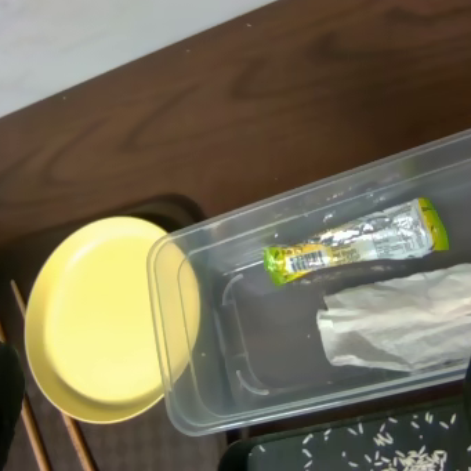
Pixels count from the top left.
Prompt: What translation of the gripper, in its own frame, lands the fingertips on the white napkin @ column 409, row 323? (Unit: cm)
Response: right by 12.2 cm; down by 12.9 cm; forward by 18.9 cm

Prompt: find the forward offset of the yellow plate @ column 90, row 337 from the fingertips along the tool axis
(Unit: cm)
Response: 27.3 cm

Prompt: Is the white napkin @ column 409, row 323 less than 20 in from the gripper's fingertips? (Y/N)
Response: Y

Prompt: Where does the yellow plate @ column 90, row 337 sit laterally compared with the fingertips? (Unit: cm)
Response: left by 14.4 cm

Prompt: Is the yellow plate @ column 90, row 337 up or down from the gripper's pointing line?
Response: down

